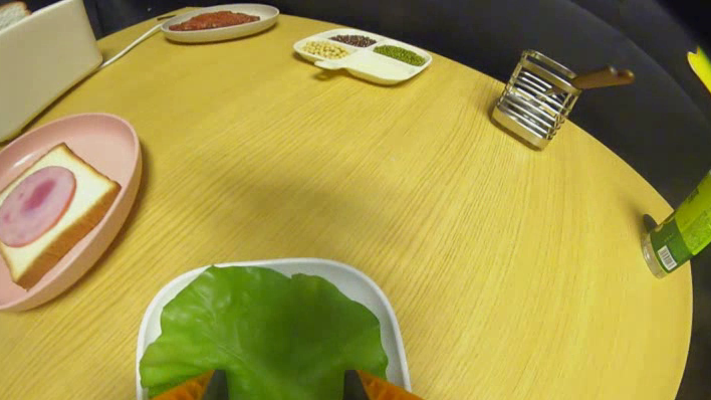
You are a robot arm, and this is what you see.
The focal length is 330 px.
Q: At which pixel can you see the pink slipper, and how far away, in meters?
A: not visible
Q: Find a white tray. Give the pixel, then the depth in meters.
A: <384, 307>, 0.18 metres
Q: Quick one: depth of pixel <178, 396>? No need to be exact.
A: 0.09 metres
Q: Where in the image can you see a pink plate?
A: <112, 135>
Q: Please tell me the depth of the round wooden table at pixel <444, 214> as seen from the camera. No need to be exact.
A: 0.24 metres
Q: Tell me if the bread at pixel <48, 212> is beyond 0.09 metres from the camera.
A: yes
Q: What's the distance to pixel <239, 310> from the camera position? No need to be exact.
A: 0.15 metres
